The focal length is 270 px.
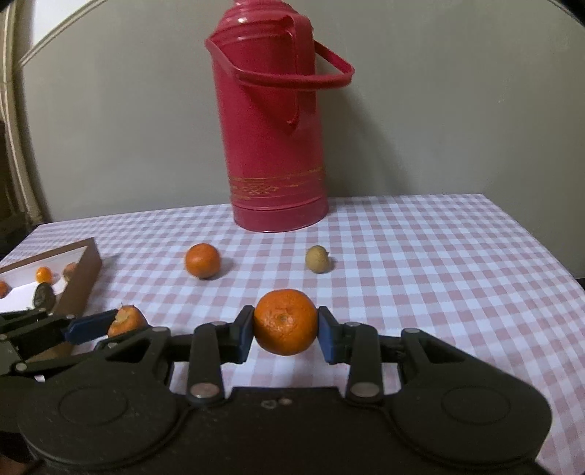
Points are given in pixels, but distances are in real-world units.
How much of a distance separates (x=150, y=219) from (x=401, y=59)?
0.54 m

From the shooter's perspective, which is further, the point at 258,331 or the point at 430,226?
the point at 430,226

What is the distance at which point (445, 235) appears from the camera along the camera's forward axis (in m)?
0.33

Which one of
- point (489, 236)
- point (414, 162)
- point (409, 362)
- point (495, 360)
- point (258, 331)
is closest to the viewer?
point (409, 362)

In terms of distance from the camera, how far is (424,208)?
402mm

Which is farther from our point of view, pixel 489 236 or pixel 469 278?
pixel 489 236

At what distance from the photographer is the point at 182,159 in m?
0.50

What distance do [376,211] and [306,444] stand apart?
1.308 feet

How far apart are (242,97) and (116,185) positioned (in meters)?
0.43

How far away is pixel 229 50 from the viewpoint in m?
0.26

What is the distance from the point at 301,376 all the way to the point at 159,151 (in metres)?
0.51

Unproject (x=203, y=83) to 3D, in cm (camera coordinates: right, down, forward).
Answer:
(-15.4, -30.0, 41.9)

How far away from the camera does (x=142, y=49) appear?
0.38 m

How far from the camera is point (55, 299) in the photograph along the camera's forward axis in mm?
265

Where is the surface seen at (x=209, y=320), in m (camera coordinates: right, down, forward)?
(-0.072, 0.067, 0.240)

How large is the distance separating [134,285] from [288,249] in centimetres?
19.9

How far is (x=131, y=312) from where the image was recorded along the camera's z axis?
17.5cm

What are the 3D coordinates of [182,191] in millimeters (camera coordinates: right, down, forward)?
(-217, -117, 533)

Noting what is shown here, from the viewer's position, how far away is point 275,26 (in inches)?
9.62

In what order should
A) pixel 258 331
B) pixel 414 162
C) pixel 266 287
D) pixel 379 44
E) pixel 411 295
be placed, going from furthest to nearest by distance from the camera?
pixel 414 162, pixel 379 44, pixel 266 287, pixel 411 295, pixel 258 331

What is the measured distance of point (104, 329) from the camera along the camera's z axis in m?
0.17

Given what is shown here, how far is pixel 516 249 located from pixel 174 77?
636 mm

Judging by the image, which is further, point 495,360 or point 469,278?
point 469,278
